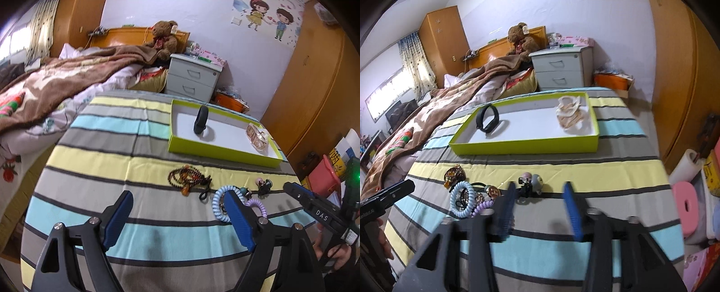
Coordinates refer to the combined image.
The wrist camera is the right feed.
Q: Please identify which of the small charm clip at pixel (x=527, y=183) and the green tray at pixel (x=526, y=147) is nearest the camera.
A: the small charm clip
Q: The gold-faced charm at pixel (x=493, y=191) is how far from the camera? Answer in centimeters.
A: about 17.2 cm
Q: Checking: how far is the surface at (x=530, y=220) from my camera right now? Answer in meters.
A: about 0.146 m
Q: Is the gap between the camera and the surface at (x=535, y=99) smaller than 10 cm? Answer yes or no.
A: no
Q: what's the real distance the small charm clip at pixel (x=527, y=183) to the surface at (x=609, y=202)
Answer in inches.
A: about 4.0 in
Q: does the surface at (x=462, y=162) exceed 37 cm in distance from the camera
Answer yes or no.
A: no
